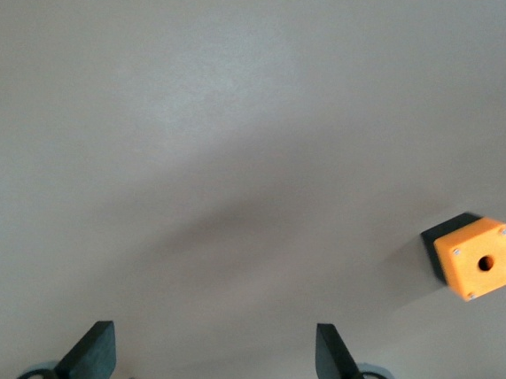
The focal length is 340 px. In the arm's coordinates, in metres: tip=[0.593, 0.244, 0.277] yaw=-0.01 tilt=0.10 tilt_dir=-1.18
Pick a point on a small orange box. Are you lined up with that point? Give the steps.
Small orange box: at (478, 258)
Going straight down, the gripper lands at: (222, 210)
Gap right in the image ≈ 0.307 m
Gap up in the image ≈ -0.053 m
Image right, in the arm's axes = (cos(yaw), sin(yaw)) = (cos(-0.01), sin(-0.01)) = (1.000, -0.010)
Image up, in the arm's axes = (-sin(yaw), cos(yaw)) = (0.010, 1.000)
Move = gap right × image right + gap up × image up = 0.307 × (1.000, -0.010) + (-0.053) × (0.010, 1.000) = (0.306, -0.056) m
New position = tip + move = (0.593, 0.244) + (0.306, -0.056) = (0.899, 0.188) m
Distance to move = √(0.306² + (-0.056)²) = 0.311 m
Lined up (within 0.02 m)? 0.311 ≥ 0.02, so no
